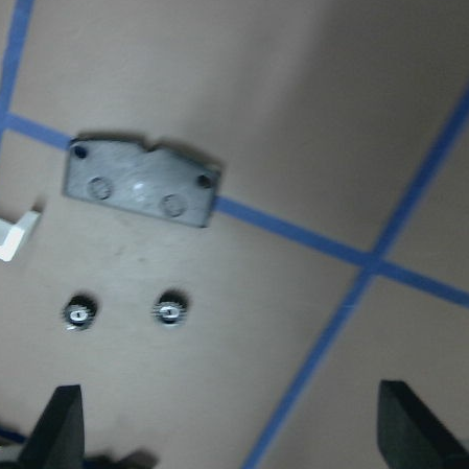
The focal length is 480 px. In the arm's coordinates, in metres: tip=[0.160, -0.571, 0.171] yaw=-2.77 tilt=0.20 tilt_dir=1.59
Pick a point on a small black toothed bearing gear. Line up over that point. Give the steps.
Small black toothed bearing gear: pixel (78, 312)
Spot straight below the gripper: (226, 229)
Error right in the picture ≈ -0.106 m
Error up in the picture ≈ -0.065 m
Picture right, in the arm's axes = (cos(yaw), sin(yaw)) = (cos(-2.77), sin(-2.77)) = (-0.932, -0.363)
Picture up, in the arm's axes = (-sin(yaw), cos(yaw)) = (0.363, -0.932)
Move = error right · picture right + error up · picture up = -0.106 · (-0.932, -0.363) + (-0.065) · (0.363, -0.932) = (0.075, 0.099) m
New position = tip + move = (0.160, -0.571) + (0.075, 0.099) = (0.235, -0.472) m
Distance to move = √(0.075² + 0.099²) = 0.124 m
Lined up before moving (within 0.02 m)? 0.124 ≥ 0.02, so no
